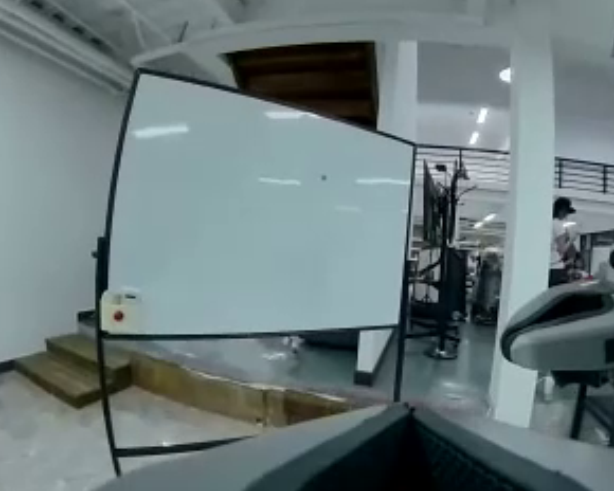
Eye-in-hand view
deeper object, the eraser seen at (x=115, y=312) vs the spot at (x=468, y=79): The spot at (x=468, y=79).
depth at the spot at (x=240, y=409): 2.05m.
depth separation the spot at (x=250, y=318) to the spot at (x=223, y=360): 1.18m.
the spot at (x=496, y=269)/the spot at (x=263, y=244) closer to camera: The spot at (x=263, y=244).
the spot at (x=492, y=144) camera distance: 4.99m.
